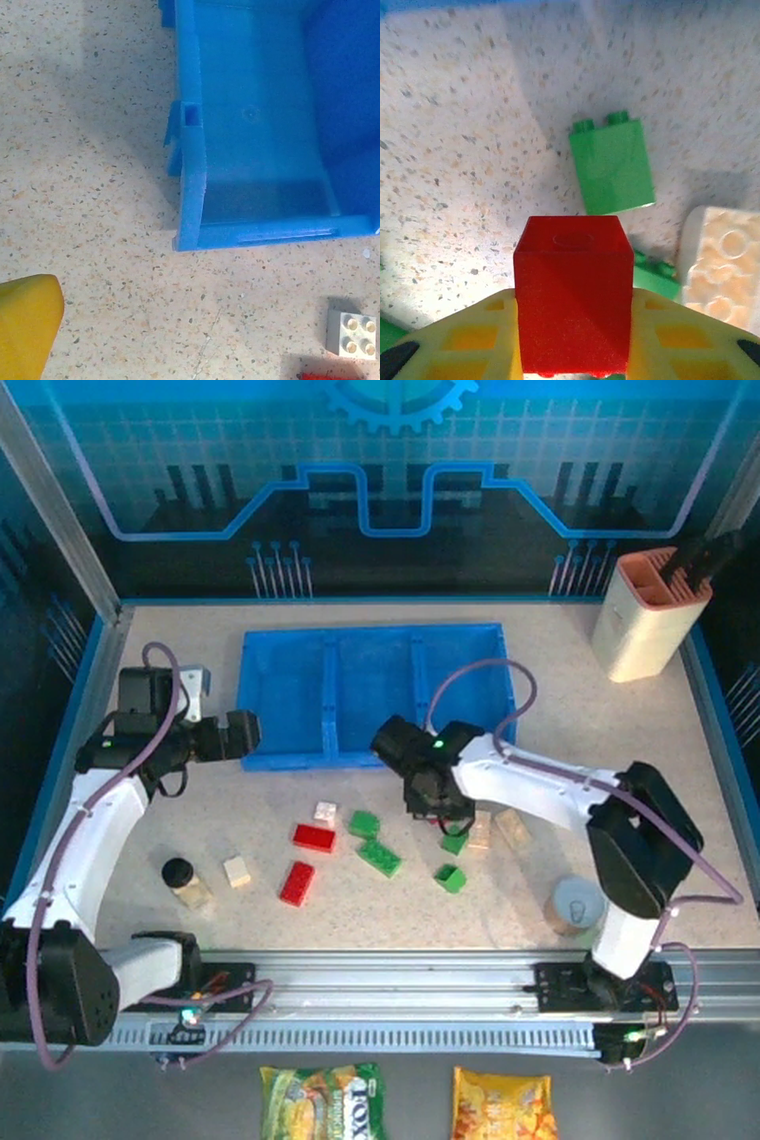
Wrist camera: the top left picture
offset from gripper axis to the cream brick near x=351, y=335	right: 9.5 cm and down: 15.6 cm
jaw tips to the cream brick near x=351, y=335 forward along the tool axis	10.6 cm
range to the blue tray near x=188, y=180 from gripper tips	8.0 cm
